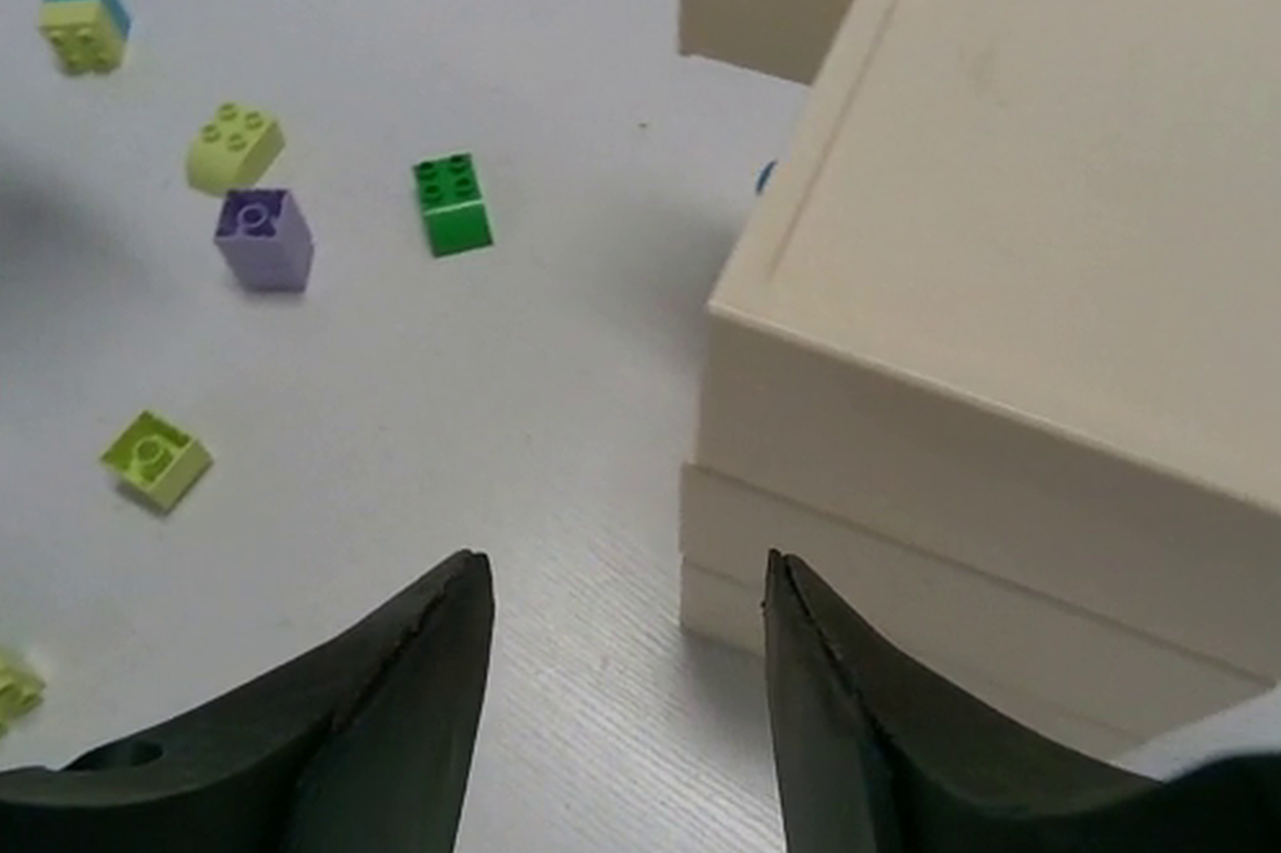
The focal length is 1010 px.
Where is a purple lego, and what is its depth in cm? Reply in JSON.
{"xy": [264, 238], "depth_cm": 47.5}
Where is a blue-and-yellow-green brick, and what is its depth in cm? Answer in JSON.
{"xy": [81, 14], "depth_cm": 55.2}
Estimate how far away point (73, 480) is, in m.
0.47
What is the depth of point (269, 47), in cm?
58.5
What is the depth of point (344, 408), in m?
0.48
